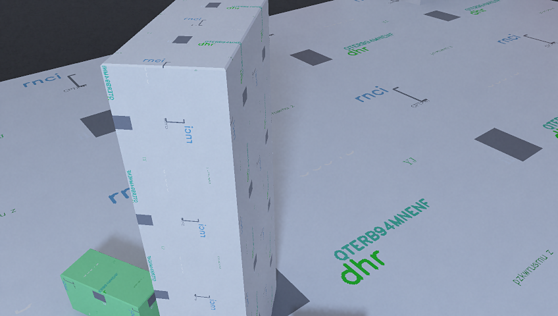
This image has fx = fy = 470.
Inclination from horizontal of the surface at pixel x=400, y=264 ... 0 degrees
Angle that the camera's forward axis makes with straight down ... 57 degrees
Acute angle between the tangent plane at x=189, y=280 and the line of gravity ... 0 degrees
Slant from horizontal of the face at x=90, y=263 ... 0 degrees
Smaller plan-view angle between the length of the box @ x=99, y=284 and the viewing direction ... 64 degrees
